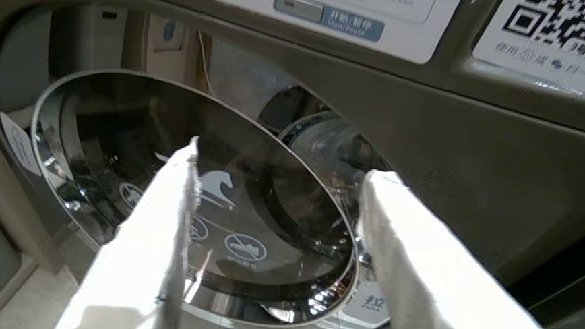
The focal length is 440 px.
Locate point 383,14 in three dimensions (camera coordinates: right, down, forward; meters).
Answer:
(0.046, -0.077, 0.241)

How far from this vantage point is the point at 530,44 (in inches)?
9.33

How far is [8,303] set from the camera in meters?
0.968

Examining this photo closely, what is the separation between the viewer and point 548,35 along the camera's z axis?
0.759 ft

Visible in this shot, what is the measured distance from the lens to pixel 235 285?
0.585 metres

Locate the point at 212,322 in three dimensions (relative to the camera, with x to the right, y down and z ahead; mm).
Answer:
(-129, 254, 682)

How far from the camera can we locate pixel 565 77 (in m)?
0.245

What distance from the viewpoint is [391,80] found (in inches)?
10.68

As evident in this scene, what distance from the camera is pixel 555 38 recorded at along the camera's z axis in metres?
0.232

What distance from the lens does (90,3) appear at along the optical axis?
0.921 ft

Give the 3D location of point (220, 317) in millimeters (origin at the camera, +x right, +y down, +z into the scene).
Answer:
(-108, 227, 633)

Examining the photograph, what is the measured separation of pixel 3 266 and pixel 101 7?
0.905 metres

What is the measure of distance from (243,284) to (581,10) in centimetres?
46.9

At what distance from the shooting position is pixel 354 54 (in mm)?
265

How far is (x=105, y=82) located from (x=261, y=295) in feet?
1.161
